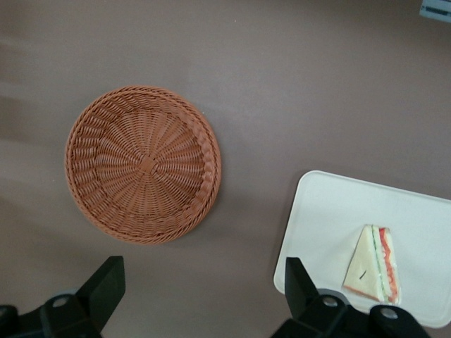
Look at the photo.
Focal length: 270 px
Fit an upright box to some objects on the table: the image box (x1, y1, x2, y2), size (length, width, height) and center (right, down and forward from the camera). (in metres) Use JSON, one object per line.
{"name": "round wicker basket", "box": [65, 86, 221, 244], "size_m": [0.282, 0.280, 0.060], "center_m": [-0.152, -0.005, 0.526]}

